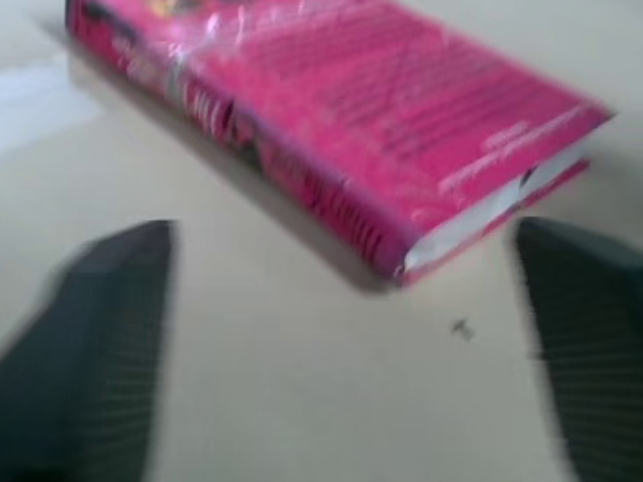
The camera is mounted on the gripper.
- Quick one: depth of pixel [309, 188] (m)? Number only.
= 0.248
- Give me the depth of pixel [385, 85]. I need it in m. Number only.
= 0.293
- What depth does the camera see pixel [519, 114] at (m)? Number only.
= 0.295
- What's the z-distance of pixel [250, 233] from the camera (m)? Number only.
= 0.243
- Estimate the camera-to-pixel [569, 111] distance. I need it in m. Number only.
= 0.306
